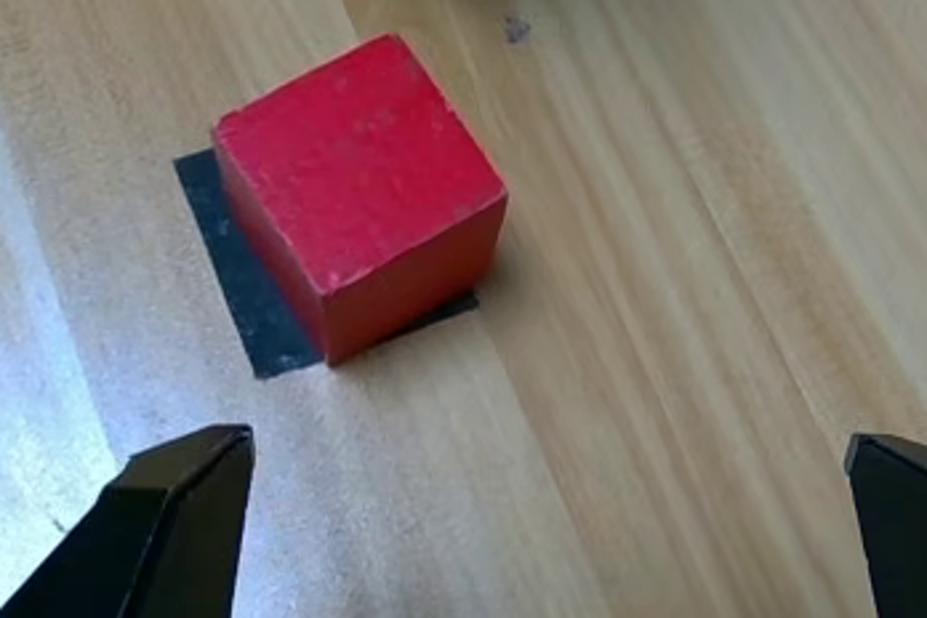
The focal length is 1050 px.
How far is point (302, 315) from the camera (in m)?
0.211
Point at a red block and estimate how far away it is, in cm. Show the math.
Pixel: (366, 195)
Edge pixels: (297, 79), (432, 306)
Span in the image = √((432 − 297)² + (306 − 79)²) = 264 px
Actual span ≈ 5.2 cm
Depth = focal length × actual span / span in the image = 1050 × 5.2 / 264 = 20.7 cm
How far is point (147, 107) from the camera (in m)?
0.231
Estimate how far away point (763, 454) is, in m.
0.223
